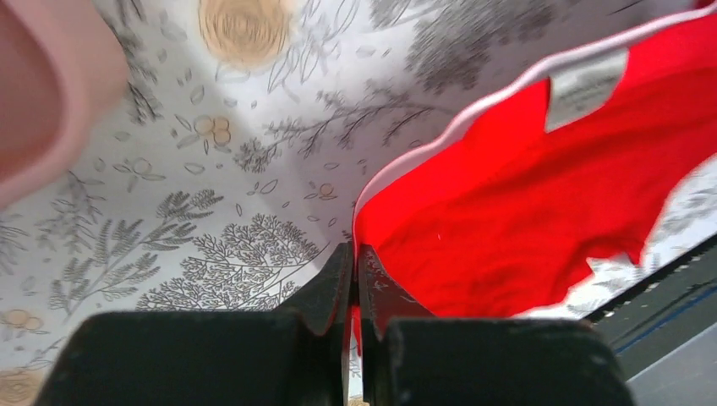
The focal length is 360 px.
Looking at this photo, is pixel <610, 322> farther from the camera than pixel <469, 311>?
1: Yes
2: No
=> 1
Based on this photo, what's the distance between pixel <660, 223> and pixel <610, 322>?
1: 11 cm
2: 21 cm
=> 1
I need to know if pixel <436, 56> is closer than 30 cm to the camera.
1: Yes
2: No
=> 1
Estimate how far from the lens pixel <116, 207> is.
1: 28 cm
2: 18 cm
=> 2
